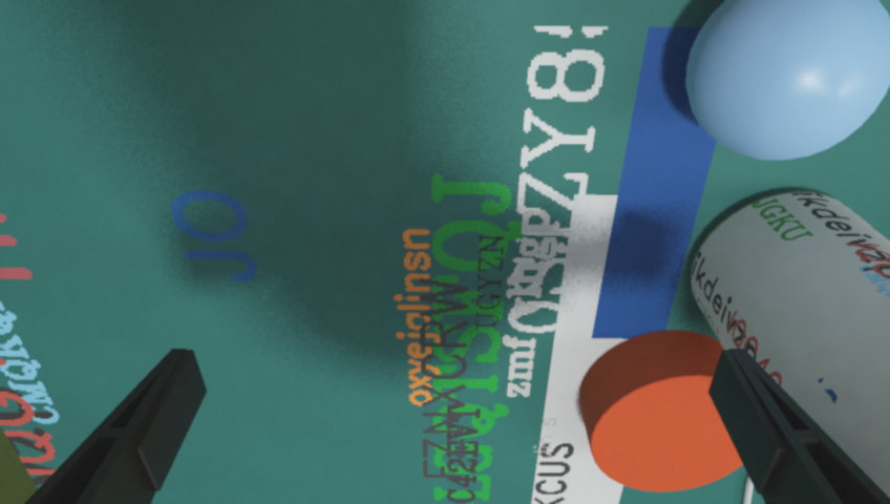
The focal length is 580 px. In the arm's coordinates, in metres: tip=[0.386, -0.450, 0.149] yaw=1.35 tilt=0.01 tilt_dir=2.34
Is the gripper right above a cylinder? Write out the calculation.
Cylinder: pixel (657, 413)
Going straight down, the gripper lands at: (453, 208)
Offset right in the image ≈ 0.069 m
Offset up in the image ≈ -0.067 m
Image right, in the arm's axes = (cos(yaw), sin(yaw)) = (cos(1.35), sin(1.35)) = (0.219, 0.976)
Image up, in the arm's axes = (-sin(yaw), cos(yaw)) = (-0.976, 0.219)
Move = offset right · image right + offset up · image up = 0.069 · (0.219, 0.976) + (-0.067) · (-0.976, 0.219) = (0.081, 0.053) m
Target = tip + move = (0.386, -0.450) + (0.081, 0.053) = (0.467, -0.397) m
Length of the move = √(0.081² + 0.053²) = 0.097 m
Lined up (within 0.02 m)? 0.097 ≥ 0.02, so no
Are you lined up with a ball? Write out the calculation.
Ball: pixel (788, 74)
Going straight down, the gripper lands at: (453, 208)
Offset right in the image ≈ 0.069 m
Offset up in the image ≈ 0.052 m
Image right, in the arm's axes = (cos(yaw), sin(yaw)) = (cos(1.35), sin(1.35)) = (0.219, 0.976)
Image up, in the arm's axes = (-sin(yaw), cos(yaw)) = (-0.976, 0.219)
Move = offset right · image right + offset up · image up = 0.069 · (0.219, 0.976) + 0.052 · (-0.976, 0.219) = (-0.036, 0.079) m
Target = tip + move = (0.386, -0.450) + (-0.036, 0.079) = (0.350, -0.371) m
Length of the move = √((-0.036)² + 0.079²) = 0.087 m
Lined up (within 0.02 m)? 0.087 ≥ 0.02, so no
